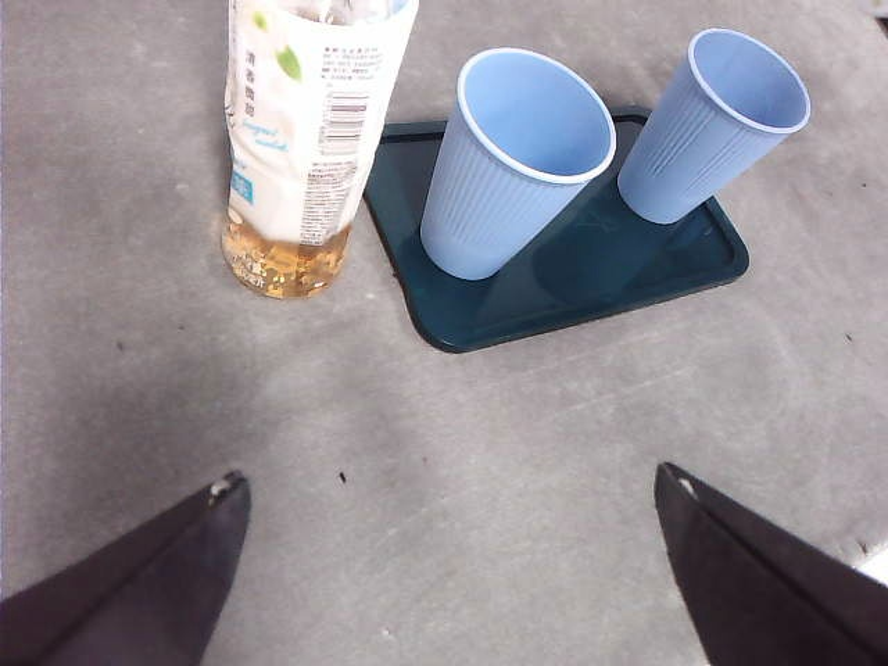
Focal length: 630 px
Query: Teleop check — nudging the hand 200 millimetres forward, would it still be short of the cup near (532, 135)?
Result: Yes
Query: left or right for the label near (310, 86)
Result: left
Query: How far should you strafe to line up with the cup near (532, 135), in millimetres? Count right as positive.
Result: 42
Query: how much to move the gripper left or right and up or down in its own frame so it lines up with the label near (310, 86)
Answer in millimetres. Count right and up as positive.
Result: [-52, 75]
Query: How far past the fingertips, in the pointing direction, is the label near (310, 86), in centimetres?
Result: 14
